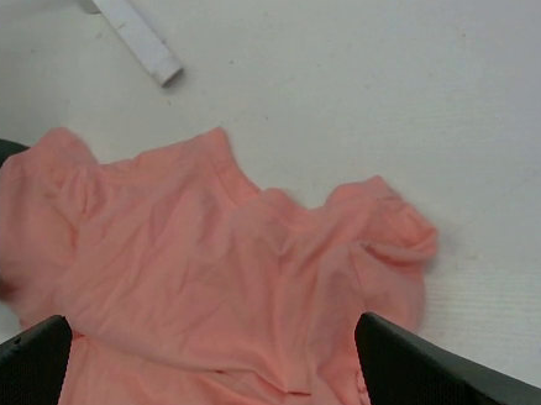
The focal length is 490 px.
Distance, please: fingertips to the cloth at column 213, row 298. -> 23.7 centimeters
